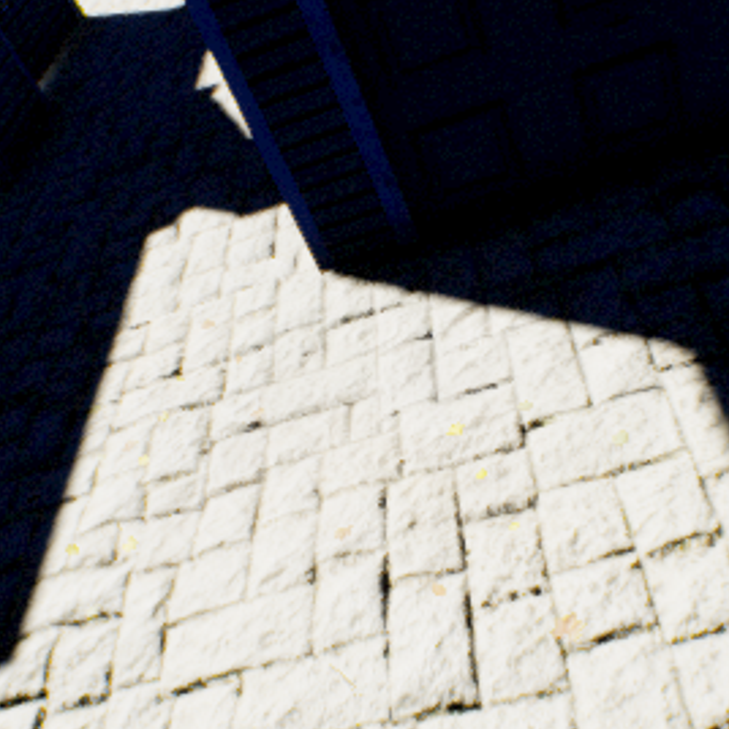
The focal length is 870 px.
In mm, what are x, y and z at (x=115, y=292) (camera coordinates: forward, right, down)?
(7444, -2113, -621)

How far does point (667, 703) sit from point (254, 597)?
6.82 ft

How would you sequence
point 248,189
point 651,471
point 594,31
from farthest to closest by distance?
point 248,189 → point 594,31 → point 651,471

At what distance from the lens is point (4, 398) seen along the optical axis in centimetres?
685

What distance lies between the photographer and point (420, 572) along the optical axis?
4.23 m

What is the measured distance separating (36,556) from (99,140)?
6.42 meters

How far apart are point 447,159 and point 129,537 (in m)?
3.22

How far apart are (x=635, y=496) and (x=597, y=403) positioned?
0.65m

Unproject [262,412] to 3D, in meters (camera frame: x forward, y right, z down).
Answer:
(5.55, -0.64, 0.30)

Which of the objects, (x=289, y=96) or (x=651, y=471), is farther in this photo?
(x=289, y=96)

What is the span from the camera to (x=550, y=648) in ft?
12.2

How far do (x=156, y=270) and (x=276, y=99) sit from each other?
7.86ft

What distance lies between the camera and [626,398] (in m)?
4.54

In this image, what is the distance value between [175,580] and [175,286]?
3017mm

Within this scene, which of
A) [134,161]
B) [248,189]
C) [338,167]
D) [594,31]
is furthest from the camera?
[134,161]

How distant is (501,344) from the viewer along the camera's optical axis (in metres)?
5.20

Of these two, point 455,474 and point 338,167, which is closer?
point 455,474

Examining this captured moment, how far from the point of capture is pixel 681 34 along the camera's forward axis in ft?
17.7

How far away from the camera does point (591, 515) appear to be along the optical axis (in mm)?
4103

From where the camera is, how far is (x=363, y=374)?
5470mm

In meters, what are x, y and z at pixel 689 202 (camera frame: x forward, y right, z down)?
(5.51, 2.08, -1.04)

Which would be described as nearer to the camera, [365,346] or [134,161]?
[365,346]

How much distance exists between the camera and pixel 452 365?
5219 mm
